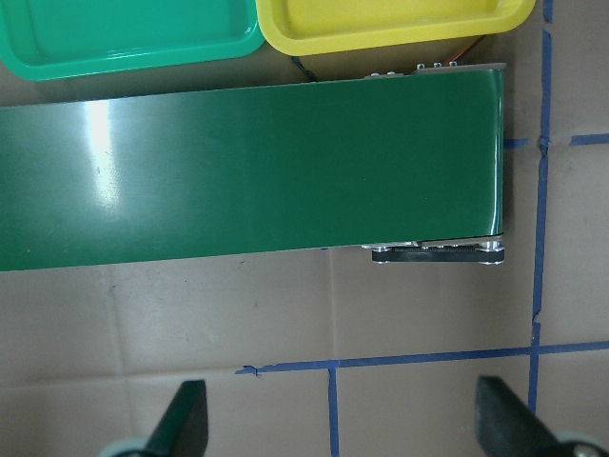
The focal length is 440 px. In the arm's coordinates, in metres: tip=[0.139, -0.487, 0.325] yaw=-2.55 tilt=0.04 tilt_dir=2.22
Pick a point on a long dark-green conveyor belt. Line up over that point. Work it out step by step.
Long dark-green conveyor belt: pixel (385, 164)
Where the gripper would land: (317, 241)
Error right in the picture ≈ 0.060 m
Error up in the picture ≈ 0.082 m
Picture right, in the arm's axes = (cos(yaw), sin(yaw)) = (cos(-2.55), sin(-2.55)) = (-0.830, -0.558)
Picture up, in the arm's axes = (-sin(yaw), cos(yaw)) = (0.558, -0.830)
Move = error right × picture right + error up × picture up = 0.060 × (-0.830, -0.558) + 0.082 × (0.558, -0.830) = (-0.004, -0.102) m
Goal = tip + move = (0.139, -0.487) + (-0.004, -0.102) = (0.135, -0.589) m
Distance to move = √((-0.004)² + (-0.102)²) = 0.102 m
Already lined up (within 0.02 m)? 0.102 ≥ 0.02, so no
